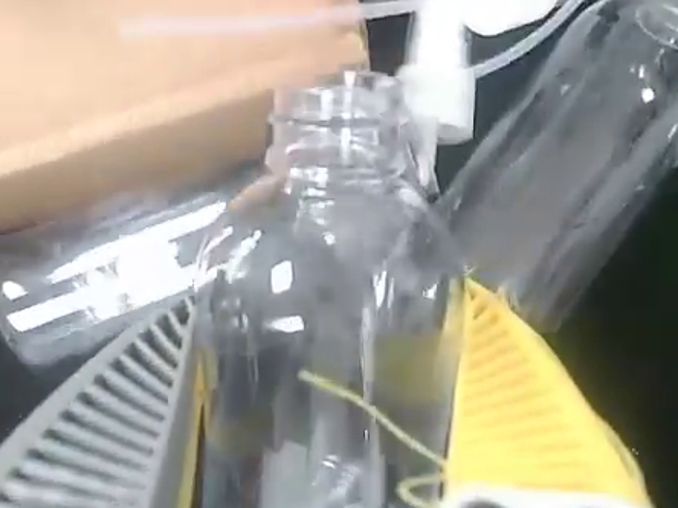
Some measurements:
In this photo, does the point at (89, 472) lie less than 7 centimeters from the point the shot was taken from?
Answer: no
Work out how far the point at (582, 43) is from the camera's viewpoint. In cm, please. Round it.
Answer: roughly 22 centimeters
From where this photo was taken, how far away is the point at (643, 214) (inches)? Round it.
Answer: roughly 9 inches
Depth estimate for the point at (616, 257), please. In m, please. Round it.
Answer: roughly 0.22 meters
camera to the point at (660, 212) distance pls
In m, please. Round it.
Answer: roughly 0.22 meters
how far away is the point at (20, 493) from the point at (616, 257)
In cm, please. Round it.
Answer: roughly 19 centimeters
